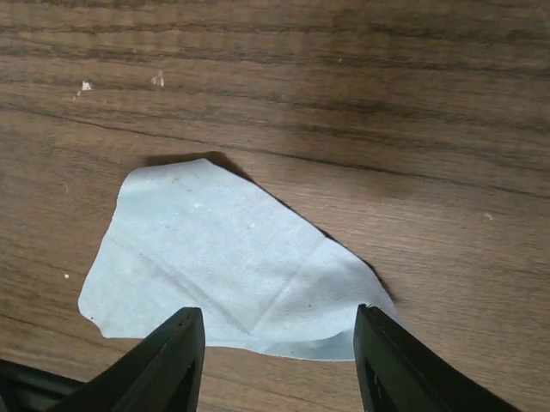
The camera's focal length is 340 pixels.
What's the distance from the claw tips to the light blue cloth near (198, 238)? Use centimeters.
I estimate 7.3 centimeters.
